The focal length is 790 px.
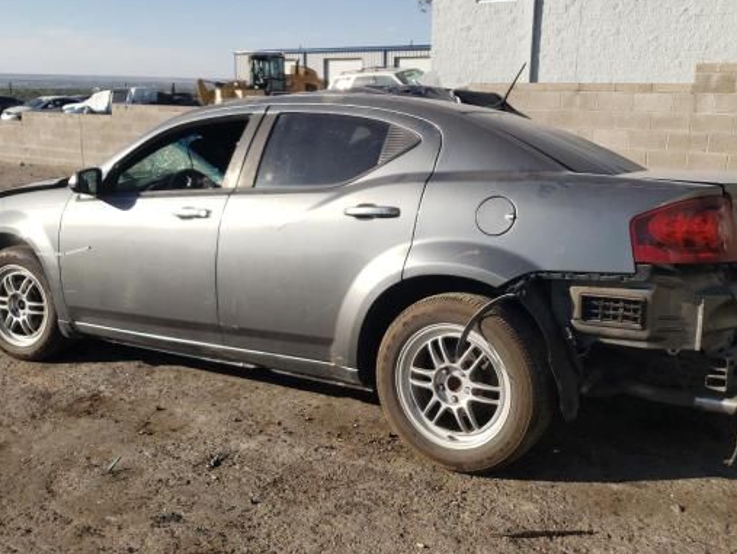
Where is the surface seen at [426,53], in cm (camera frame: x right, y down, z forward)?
(308, -1185, 4190)

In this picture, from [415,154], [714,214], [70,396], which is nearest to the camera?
[714,214]

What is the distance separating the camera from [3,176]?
16049 millimetres

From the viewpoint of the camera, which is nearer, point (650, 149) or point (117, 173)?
point (117, 173)

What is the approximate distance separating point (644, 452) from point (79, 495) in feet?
8.54

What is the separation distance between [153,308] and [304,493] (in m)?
1.59

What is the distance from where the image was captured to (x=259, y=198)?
4103 mm

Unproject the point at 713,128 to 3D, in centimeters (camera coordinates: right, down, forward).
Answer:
(431, -185, 990)

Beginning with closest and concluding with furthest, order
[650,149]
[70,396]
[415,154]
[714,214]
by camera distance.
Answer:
[714,214] → [415,154] → [70,396] → [650,149]

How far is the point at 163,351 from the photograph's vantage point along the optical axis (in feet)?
15.0

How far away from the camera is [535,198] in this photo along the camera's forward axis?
11.1ft

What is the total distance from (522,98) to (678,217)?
341 inches

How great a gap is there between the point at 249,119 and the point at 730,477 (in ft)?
9.78

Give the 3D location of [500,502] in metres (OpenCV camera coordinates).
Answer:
(0.56, 0.95, 3.32)

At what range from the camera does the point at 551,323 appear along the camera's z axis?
131 inches

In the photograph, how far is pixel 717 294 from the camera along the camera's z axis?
3206mm

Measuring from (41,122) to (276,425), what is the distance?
633 inches

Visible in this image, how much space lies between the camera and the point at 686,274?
319 cm

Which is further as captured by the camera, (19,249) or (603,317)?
(19,249)

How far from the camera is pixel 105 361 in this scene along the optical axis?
5.15m

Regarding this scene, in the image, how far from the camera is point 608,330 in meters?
3.21

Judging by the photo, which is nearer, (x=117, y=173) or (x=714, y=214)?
(x=714, y=214)

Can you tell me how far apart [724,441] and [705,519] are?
33.1 inches
